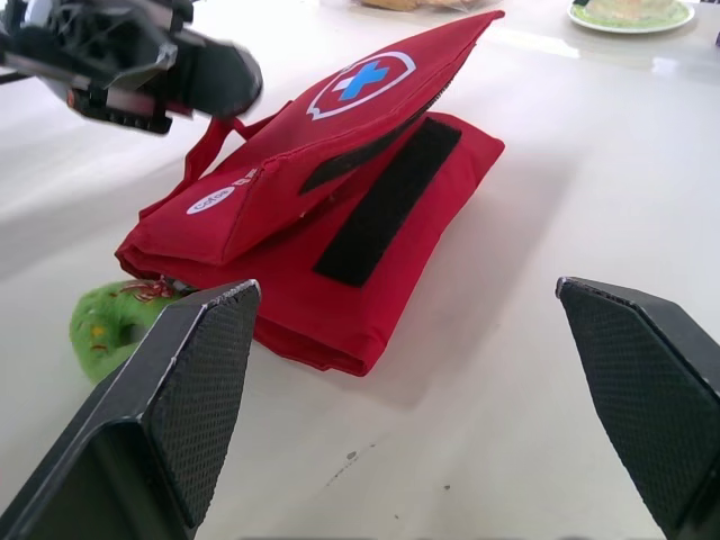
- How much greater is the camera distance to the point at (169,298) than to the point at (636,315)? Report lengths in centimetres.
- Around 14.4 centimetres deeper.
- In this image, is the point at (351,378) over 30 centimetres away from the camera?
- No.
- Now determine: the point at (332,344) or the point at (548,26), which is farther from the camera?
- I think the point at (548,26).
- How far is the point at (282,234) from me, looking through this camera? Report lengths in centimetres.
- The camera is 21.8 centimetres from the point at (282,234).
- In three-dimensional space, how far apart are the point at (169,298) and the point at (636,315)? Report lengths in centimetres.
- That's roughly 20.3 centimetres.
- How far is the point at (318,84) from where the picture was taken? Report lengths in centimetres.
- It's about 25.9 centimetres away.
